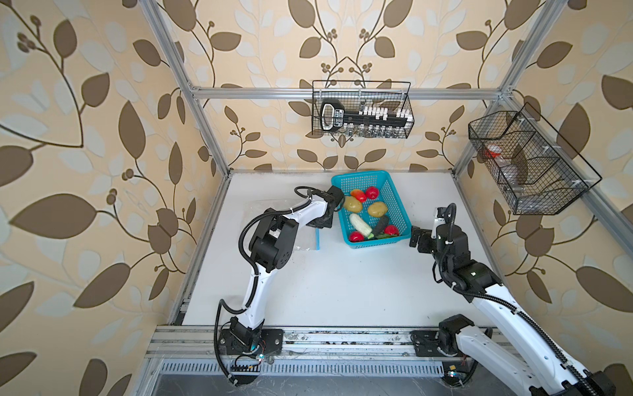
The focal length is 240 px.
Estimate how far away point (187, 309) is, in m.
0.823
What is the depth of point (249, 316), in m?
0.634
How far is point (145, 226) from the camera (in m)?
0.731
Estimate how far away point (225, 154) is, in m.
1.193
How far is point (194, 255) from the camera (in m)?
0.997
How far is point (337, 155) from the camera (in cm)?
118.9
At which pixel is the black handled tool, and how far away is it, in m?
(333, 115), 0.847 m
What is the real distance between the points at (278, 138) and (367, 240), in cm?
60.4
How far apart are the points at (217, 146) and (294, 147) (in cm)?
35.9
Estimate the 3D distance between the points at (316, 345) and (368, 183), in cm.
67.1
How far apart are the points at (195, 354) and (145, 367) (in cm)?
14.1
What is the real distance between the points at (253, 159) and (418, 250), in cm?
87.1
